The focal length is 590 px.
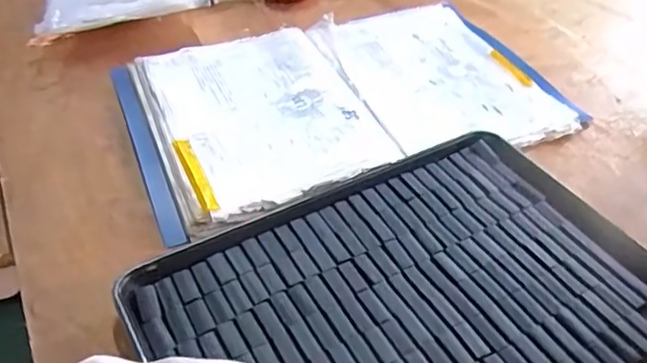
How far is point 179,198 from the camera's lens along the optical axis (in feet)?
1.79

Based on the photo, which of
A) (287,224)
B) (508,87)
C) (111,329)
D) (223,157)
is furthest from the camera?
(508,87)

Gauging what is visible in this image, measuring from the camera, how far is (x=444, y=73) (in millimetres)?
743

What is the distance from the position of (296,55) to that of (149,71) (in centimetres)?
17.4

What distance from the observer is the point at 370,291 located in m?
0.47

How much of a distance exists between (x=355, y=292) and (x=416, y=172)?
0.515 ft

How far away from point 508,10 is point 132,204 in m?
0.63

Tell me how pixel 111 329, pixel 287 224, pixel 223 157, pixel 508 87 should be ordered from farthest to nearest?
pixel 508 87 → pixel 223 157 → pixel 287 224 → pixel 111 329

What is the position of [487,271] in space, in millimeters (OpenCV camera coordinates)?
(135, 74, 486)

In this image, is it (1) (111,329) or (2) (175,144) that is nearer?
(1) (111,329)

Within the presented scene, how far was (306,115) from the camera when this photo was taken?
2.117 ft

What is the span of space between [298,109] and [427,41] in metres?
0.25

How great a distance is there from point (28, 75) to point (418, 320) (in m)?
0.56

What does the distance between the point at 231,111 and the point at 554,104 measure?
1.223 ft

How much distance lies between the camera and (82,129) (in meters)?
0.66

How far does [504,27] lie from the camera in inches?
32.90

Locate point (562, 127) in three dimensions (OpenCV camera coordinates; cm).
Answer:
(26.6, -6.1, 64.8)

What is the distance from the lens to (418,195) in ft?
1.82

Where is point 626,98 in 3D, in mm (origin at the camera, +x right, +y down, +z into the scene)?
(369, -101, 707)

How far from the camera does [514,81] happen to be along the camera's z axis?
72.1 centimetres

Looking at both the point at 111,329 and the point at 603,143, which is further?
the point at 603,143

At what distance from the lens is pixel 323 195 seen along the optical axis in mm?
551

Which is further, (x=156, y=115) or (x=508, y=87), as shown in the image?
(x=508, y=87)
